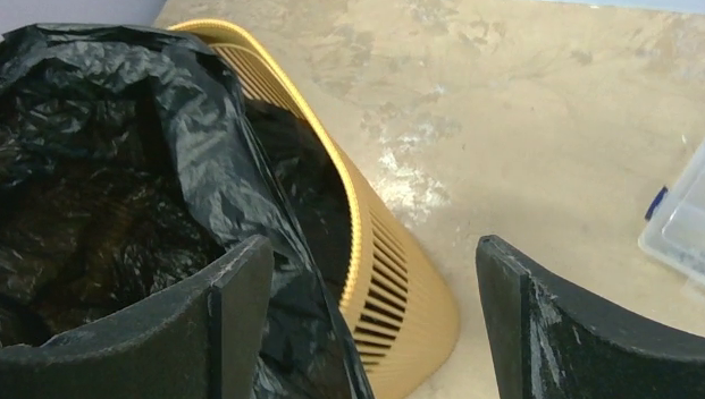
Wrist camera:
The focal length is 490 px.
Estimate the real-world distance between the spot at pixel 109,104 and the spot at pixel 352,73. It's about 37.9 cm.
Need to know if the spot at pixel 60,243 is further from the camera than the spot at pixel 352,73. No.
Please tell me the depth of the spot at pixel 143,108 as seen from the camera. 31.0 cm from the camera.
